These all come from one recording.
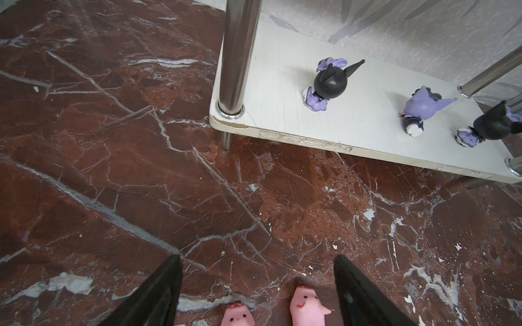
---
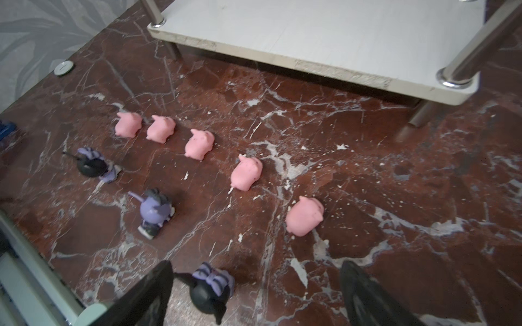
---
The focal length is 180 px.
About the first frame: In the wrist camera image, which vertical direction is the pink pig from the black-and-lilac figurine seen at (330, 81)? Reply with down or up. Down.
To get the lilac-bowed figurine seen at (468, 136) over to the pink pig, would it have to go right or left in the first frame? Left.
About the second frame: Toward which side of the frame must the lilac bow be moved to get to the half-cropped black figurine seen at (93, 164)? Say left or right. Left.
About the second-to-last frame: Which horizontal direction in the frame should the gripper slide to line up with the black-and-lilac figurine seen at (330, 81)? Right.
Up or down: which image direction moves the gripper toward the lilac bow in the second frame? Down.
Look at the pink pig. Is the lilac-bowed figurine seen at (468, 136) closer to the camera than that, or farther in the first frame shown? Farther.
